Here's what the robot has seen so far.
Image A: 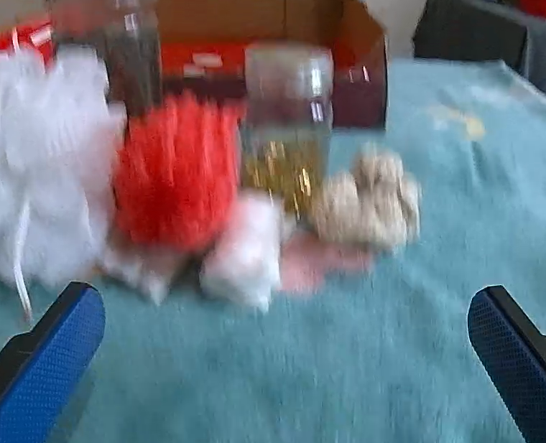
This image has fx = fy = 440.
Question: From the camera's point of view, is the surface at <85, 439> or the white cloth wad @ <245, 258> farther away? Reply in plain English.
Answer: Comparing how far the white cloth wad @ <245, 258> and the surface at <85, 439> are from the camera, the farther is the white cloth wad @ <245, 258>.

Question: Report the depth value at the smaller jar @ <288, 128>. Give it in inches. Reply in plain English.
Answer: The smaller jar @ <288, 128> lies at roughly 7.7 in from the camera.

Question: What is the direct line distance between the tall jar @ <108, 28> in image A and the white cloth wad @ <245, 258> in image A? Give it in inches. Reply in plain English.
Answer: The vector from the tall jar @ <108, 28> in image A to the white cloth wad @ <245, 258> in image A has a length of 4.7 in.

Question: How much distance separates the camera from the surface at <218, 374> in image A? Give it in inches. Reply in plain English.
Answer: The surface at <218, 374> in image A sits 5.5 in from the camera.

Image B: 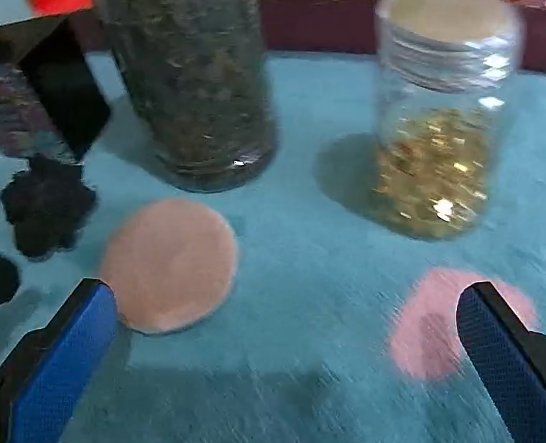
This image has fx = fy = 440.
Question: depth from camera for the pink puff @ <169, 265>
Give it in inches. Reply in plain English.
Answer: The photo places the pink puff @ <169, 265> at a depth of 5.8 in.

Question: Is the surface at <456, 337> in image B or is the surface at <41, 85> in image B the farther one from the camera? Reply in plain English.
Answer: Comparing how far the surface at <456, 337> in image B and the surface at <41, 85> in image B are from the camera, the farther is the surface at <41, 85> in image B.

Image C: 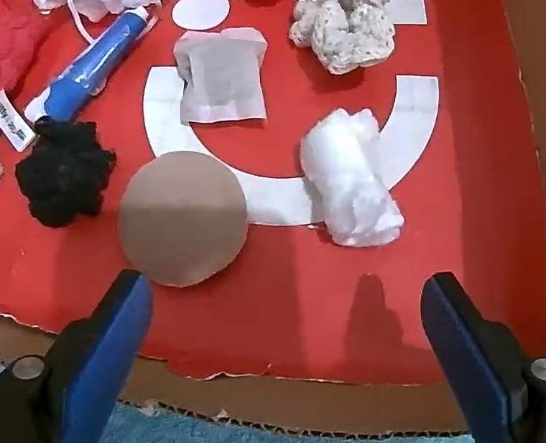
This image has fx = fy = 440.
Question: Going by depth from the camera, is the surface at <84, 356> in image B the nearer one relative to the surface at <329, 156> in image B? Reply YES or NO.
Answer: YES

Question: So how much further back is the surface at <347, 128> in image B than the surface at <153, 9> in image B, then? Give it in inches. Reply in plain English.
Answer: The depth of the surface at <347, 128> in image B minus the depth of the surface at <153, 9> in image B comes out to 2.8 in.

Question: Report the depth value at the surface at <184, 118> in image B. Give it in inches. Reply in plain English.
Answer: In camera coordinates, the surface at <184, 118> in image B has a depth of 6.0 in.

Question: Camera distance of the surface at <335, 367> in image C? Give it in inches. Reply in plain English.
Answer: From where the picture was taken, the surface at <335, 367> in image C is about 5.9 in away.

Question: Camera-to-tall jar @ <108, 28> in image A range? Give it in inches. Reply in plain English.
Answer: The distance between the lens and the tall jar @ <108, 28> in image A is 6.9 in.

